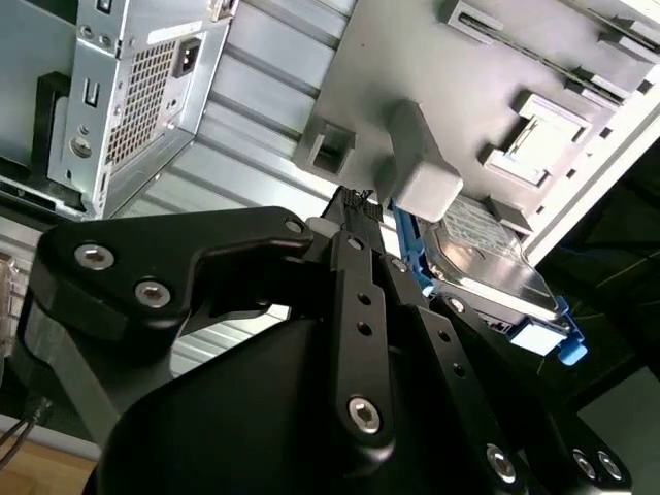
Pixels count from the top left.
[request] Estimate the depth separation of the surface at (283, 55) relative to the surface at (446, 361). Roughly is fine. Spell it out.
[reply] Twenty-three centimetres.
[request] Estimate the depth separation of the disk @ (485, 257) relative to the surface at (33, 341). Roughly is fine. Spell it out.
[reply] Nineteen centimetres.
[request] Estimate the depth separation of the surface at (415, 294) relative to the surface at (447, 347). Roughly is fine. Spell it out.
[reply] Three centimetres.
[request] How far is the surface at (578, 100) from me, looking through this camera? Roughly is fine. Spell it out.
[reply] Thirty-one centimetres.
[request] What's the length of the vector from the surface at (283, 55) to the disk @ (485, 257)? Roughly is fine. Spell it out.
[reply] Twenty-one centimetres.
